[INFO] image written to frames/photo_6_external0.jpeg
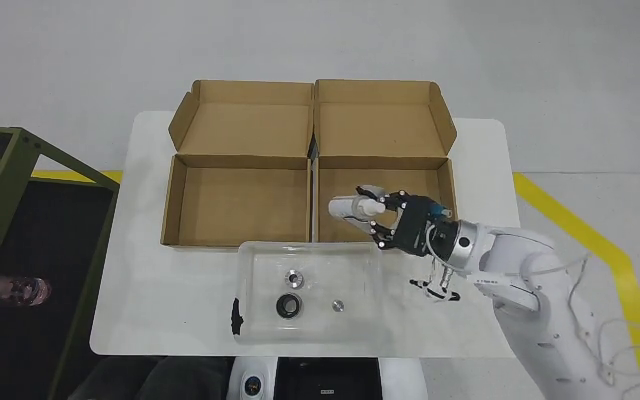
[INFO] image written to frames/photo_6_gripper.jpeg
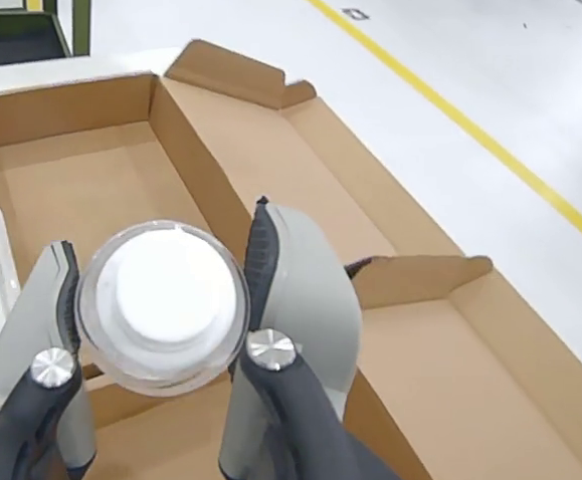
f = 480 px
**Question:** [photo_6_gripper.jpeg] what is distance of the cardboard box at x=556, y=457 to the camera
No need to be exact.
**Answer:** 44 centimetres.

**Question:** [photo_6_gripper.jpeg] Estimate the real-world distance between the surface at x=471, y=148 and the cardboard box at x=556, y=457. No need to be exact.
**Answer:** 169 centimetres.

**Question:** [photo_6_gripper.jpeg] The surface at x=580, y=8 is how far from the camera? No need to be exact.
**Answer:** 371 centimetres.

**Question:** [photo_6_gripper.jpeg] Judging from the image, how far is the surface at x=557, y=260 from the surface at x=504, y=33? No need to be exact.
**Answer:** 176 centimetres.

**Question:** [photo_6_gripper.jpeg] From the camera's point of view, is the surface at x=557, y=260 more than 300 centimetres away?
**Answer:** No.

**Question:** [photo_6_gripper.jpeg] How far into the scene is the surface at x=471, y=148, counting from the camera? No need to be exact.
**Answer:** 199 centimetres.

